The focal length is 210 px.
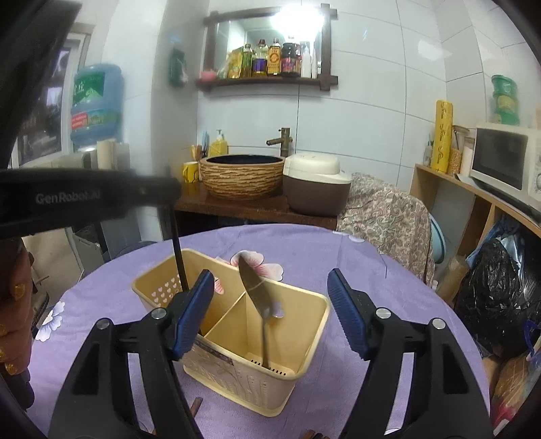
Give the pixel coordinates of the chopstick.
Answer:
[179, 260]

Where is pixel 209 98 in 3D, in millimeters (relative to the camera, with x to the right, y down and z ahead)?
(-356, -697, 1022)

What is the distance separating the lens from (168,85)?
76.1 cm

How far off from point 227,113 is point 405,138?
1.004 meters

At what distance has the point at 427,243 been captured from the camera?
625 millimetres

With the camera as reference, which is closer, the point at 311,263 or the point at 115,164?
the point at 311,263

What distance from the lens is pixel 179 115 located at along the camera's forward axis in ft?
3.003

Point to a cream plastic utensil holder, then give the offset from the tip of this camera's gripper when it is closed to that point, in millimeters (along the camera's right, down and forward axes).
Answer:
(233, 341), offset (-36, 79, 39)

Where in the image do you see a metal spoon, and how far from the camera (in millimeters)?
(258, 300), 158 millimeters

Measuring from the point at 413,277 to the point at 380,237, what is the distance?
26.8 cm

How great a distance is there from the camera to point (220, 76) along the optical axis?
2.892 ft

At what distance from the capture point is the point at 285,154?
100.3cm

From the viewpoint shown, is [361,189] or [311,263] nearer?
[311,263]

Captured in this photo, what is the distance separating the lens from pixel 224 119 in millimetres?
1060

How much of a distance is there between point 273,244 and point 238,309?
31.3cm

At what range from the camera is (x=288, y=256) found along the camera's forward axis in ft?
1.434

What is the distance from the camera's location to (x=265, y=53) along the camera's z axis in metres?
0.812

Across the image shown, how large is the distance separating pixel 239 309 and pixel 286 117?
1039 mm

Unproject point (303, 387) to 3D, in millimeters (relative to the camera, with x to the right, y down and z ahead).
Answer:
(39, 202, 185)

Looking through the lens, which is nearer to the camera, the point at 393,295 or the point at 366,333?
the point at 366,333
